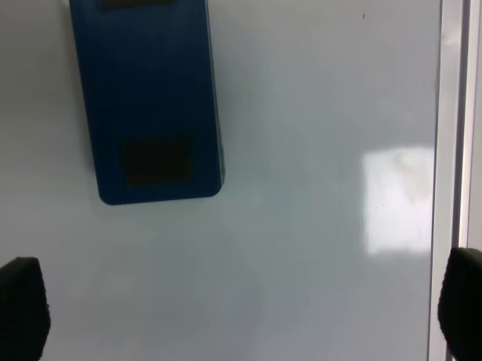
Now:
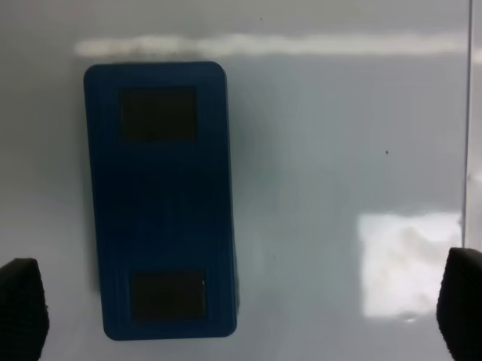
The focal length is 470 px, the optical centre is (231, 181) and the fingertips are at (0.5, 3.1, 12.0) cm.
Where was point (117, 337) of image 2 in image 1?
[112, 201]
